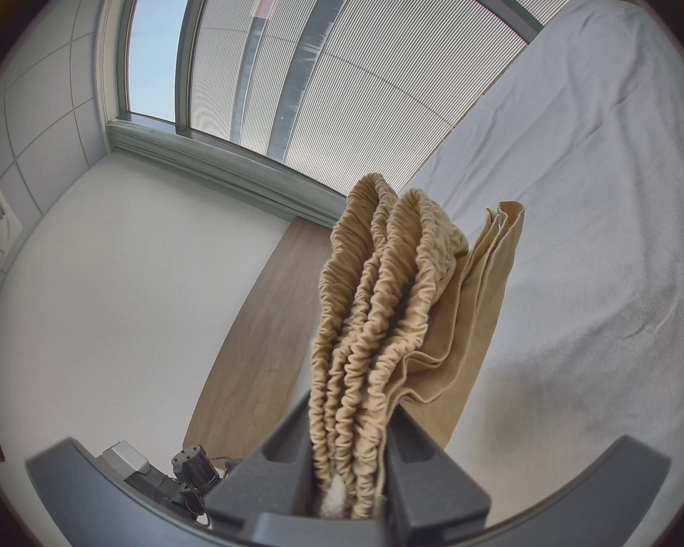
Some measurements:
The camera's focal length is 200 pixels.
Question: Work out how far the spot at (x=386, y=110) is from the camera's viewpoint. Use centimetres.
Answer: It's about 85.1 cm away.

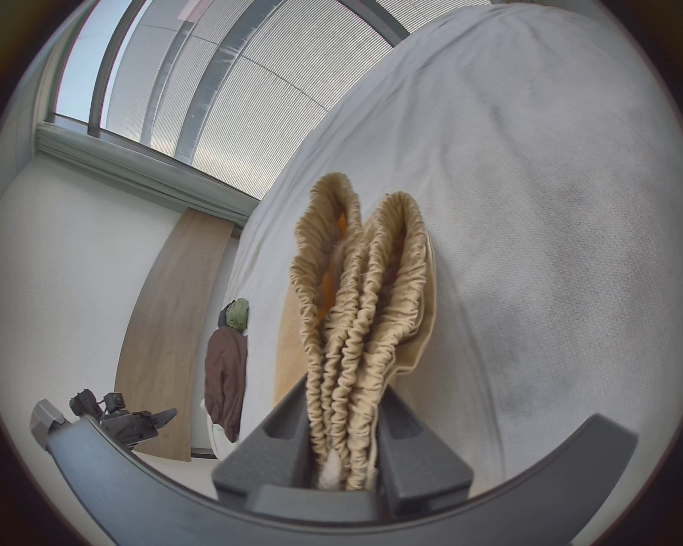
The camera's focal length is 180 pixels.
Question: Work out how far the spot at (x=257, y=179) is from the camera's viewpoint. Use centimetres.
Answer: It's about 114.6 cm away.

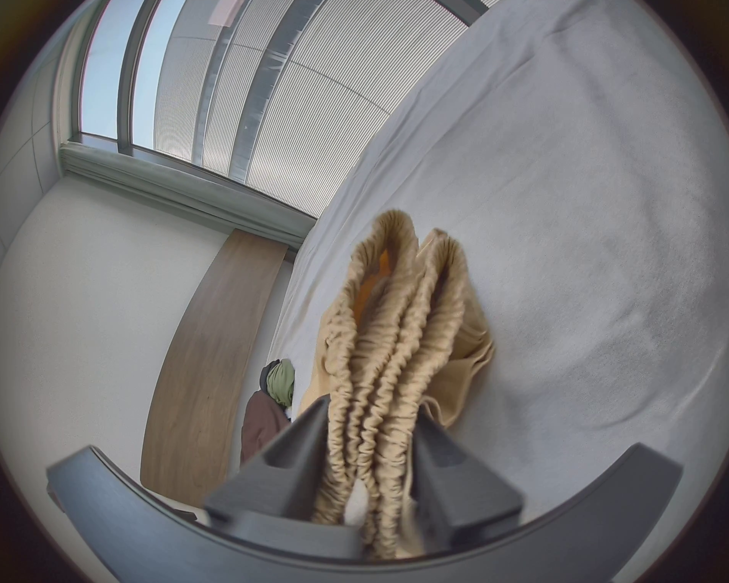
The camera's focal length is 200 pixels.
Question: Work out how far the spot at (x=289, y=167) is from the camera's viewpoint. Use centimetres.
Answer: It's about 101.9 cm away.

